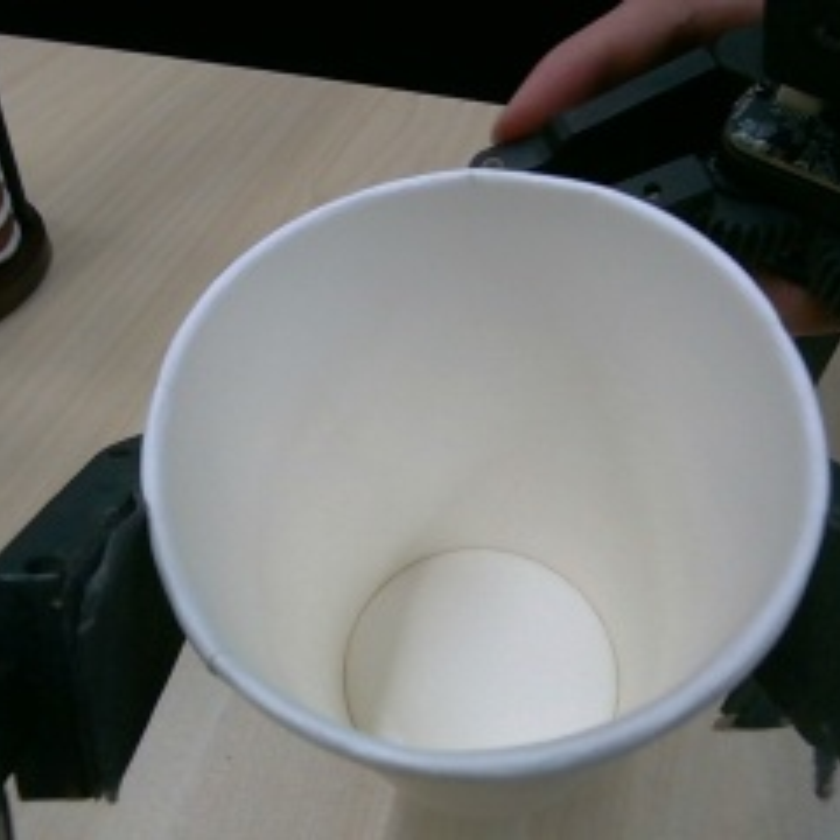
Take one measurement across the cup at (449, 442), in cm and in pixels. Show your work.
Physical span ≈ 6.4 cm
Edges: (256, 249), (709, 702)
Apparent span = √((709 − 256)² + (702 − 249)²) = 641 px
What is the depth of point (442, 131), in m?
0.405
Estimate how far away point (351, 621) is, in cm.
14.8
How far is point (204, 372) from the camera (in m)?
0.085
